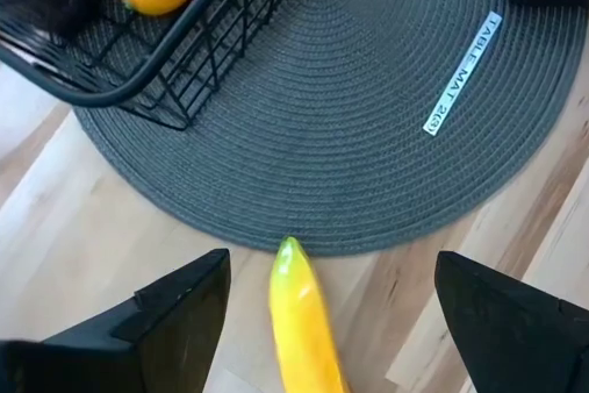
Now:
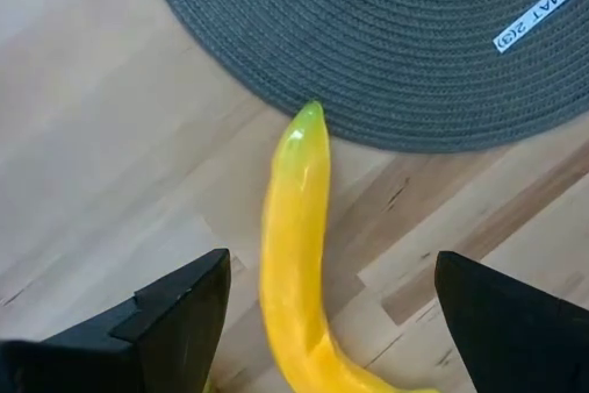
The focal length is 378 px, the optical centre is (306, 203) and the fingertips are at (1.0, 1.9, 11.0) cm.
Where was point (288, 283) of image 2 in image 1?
out of view
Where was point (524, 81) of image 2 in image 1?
[465, 150]
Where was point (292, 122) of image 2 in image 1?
[276, 259]
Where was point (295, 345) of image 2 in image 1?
out of view
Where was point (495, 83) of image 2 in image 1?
[441, 160]
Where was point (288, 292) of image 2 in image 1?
out of view
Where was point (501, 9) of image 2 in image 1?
[419, 102]
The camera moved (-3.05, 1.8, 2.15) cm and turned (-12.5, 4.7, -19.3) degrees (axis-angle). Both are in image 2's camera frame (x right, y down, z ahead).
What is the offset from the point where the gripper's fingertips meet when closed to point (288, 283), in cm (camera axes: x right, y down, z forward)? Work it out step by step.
In image 1: out of view, so can't triangulate
Depth ~ 19.3 cm
Right of the camera = (x - centre x) * depth / focal length = (288 - 306) * 19.3 / 378 = -0.9 cm
Down from the camera = (y - centre y) * depth / focal length = (283 - 203) * 19.3 / 378 = 4.1 cm
From the fingertips = (right, down, depth) - fingertips = (-0.9, 4.1, 19.3) - (1.0, 1.9, 11.0) = (-1.9, 2.2, 8.3) cm
Would closing now pinch that exact spot? no
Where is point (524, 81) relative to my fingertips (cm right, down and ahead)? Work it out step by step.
In image 1: (465, 150)
Lens distortion: small
With the camera's turn undone = (465, 150) rotated by (12.5, -4.7, 19.3) degrees = (458, 119)
Parallax in x = 458 - 524 = -66 px
Pixels from centre = 458 - 306 = 152 px
Depth = (focal length * move right - pixels from centre * move ahead) / parallax = (378 * (-3.05) - 152 * 2.15) / (-66) = (-1152.9 - 326.8) / (-66) = -1479.7 / (-66) = 22.4 cm
Right of the camera ~ 13.1 cm
Down from the camera ~ -7.3 cm
From the fingertips = (right, down, depth) - fingertips = (13.1, -7.3, 22.4) - (1.0, 1.9, 11.0) = (12.1, -9.2, 11.4) cm
Would closing now pinch that exact spot? no
